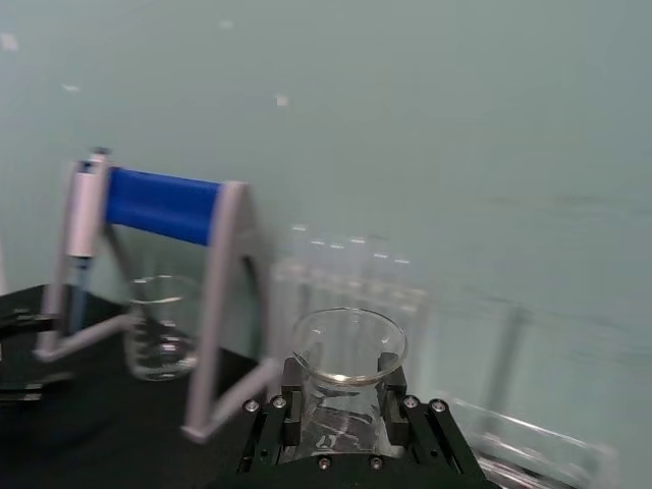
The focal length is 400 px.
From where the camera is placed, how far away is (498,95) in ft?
1.14

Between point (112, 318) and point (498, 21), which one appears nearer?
point (498, 21)

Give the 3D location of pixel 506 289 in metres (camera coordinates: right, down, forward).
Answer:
(0.177, 0.044, 0.385)

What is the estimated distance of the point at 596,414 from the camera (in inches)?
14.61

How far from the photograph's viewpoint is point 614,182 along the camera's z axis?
32.2 cm

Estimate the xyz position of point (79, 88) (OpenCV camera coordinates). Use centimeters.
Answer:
(-39.3, -25.3, 64.2)

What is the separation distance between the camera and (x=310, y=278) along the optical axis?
42.6 cm

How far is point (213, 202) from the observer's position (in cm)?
42.6

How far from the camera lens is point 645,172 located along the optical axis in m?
0.31

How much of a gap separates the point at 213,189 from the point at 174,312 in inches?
7.06

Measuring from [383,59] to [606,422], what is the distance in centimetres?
40.2

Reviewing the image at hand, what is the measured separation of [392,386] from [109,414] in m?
0.44

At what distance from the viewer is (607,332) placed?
0.35 meters

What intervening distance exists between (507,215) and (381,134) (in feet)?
0.48

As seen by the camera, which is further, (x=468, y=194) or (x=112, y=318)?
(x=112, y=318)

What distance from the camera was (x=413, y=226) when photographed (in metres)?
0.42

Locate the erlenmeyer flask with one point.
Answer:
(346, 408)

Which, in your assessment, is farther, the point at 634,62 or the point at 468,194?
the point at 468,194
